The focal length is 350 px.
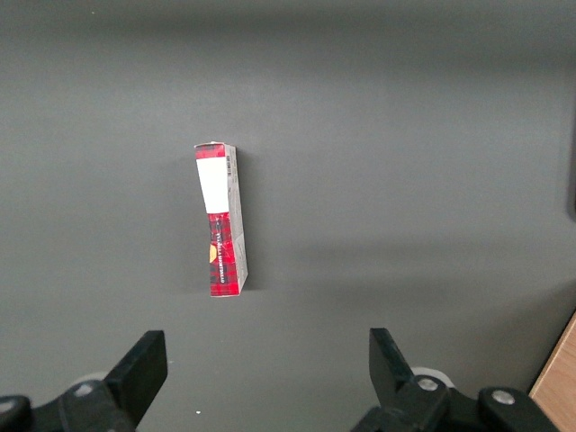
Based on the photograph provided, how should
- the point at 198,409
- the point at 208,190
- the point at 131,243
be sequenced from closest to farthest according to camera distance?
the point at 208,190
the point at 131,243
the point at 198,409

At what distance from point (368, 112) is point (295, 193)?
15.8 cm

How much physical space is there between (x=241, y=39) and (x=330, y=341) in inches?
19.10

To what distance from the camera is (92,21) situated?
19.16 inches

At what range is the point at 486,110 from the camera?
1.665 ft

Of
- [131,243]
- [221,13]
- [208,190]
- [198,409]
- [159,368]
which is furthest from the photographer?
[198,409]

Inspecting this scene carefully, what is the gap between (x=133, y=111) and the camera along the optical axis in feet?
1.667

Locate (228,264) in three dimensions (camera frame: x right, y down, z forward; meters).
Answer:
(-0.086, 0.060, 0.480)

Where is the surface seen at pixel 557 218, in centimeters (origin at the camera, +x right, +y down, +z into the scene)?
(41.5, -0.4, 53.8)

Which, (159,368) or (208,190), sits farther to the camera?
(208,190)

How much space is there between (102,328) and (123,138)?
0.312 meters

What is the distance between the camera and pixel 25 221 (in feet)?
1.765

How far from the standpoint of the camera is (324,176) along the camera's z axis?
0.526 m

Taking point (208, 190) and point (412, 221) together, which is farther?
point (412, 221)

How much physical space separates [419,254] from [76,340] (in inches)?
22.86

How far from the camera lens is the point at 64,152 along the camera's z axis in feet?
1.700

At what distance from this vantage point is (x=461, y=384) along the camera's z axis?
2.031ft

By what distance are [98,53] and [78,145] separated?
135 mm

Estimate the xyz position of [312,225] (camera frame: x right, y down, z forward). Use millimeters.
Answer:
(34, 7, 540)

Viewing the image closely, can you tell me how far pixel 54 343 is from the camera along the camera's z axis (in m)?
0.579

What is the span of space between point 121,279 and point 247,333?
22.0 cm

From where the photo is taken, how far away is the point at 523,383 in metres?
0.614

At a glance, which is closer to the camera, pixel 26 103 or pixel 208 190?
pixel 208 190
